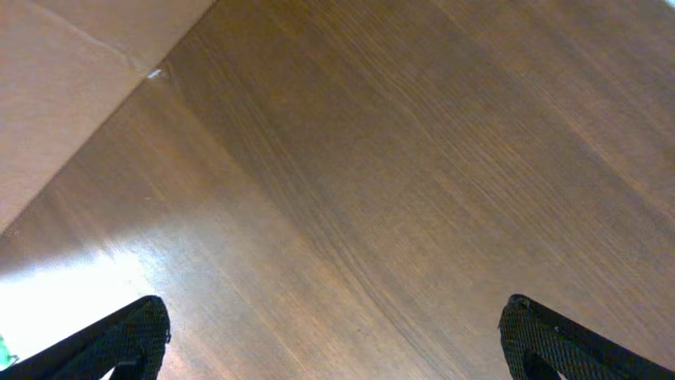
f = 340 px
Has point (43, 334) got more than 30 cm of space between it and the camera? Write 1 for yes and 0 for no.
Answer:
1
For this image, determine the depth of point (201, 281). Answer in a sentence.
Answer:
I'd estimate 39.8 cm.
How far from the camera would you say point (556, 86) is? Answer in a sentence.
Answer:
Its depth is about 34.6 cm.
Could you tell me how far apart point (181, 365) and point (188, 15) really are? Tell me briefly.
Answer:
Best guess: 41.1 cm.
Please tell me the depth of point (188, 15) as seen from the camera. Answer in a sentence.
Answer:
The depth is 39.8 cm.
